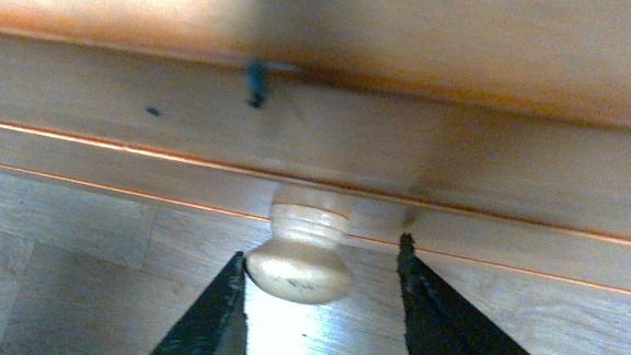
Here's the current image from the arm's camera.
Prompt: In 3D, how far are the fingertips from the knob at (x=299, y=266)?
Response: 1.1 cm.

